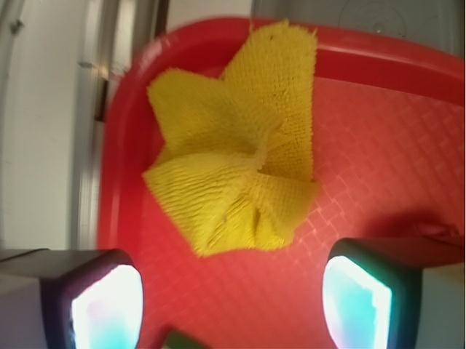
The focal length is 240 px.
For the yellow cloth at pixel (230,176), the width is 7 centimetres.
